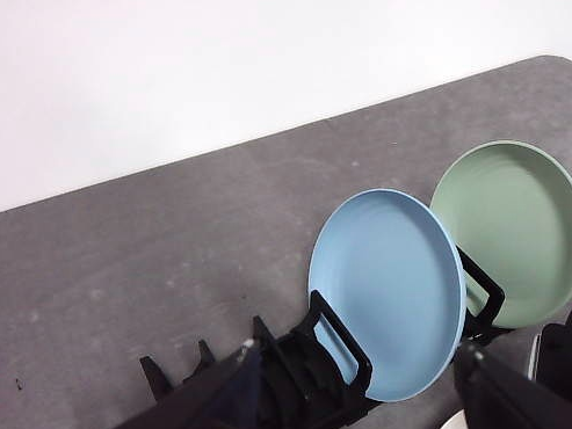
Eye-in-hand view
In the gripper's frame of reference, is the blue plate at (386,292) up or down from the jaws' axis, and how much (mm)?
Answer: Down by 154 mm.
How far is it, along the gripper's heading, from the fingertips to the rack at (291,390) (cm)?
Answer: Approx. 32.8 cm.
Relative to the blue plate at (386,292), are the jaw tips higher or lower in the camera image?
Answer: Lower.
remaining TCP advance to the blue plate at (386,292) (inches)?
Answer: Approx. 14.5 in.
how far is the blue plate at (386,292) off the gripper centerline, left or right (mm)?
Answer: Right by 28 mm.
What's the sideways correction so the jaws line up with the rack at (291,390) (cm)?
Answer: Left by 6.7 cm.
